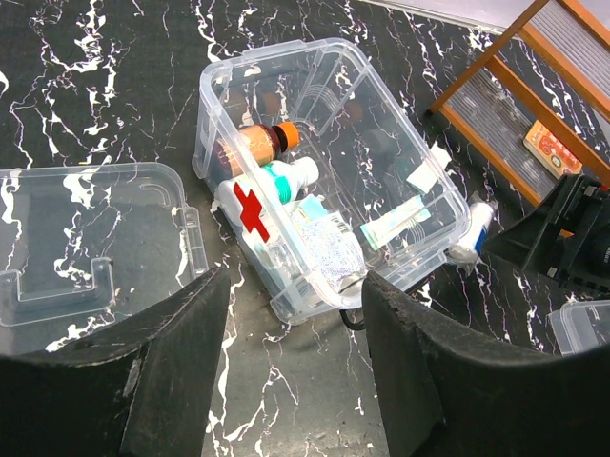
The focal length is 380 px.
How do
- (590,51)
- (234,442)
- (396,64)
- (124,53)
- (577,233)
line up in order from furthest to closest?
(396,64), (590,51), (124,53), (577,233), (234,442)

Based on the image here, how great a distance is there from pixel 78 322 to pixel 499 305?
45.3cm

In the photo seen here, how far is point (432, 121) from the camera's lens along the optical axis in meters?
0.537

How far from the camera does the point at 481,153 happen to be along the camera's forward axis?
1.799 feet

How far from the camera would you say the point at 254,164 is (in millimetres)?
266

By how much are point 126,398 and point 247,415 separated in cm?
28.5

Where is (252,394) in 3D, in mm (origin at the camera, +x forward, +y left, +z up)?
(325, 40, -143)

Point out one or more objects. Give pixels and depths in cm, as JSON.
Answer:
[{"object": "blister pack", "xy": [329, 248], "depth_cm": 35.2}, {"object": "amber bottle", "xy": [257, 146], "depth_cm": 36.8}, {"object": "sachet", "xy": [400, 224], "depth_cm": 39.4}, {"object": "red cross", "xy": [252, 211], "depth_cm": 31.6}, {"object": "white bottle", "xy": [286, 175], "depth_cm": 36.6}]

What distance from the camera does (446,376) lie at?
63mm

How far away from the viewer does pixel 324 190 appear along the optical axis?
1.409ft

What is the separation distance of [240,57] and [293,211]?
148 millimetres

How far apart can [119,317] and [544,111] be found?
2.179ft

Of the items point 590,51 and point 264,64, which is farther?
point 590,51

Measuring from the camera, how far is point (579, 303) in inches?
18.98

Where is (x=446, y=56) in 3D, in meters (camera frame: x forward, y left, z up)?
(0.606, -0.243, 0.286)

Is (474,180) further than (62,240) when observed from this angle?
Yes

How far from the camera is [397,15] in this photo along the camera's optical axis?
1.979 feet

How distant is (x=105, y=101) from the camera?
0.377 m
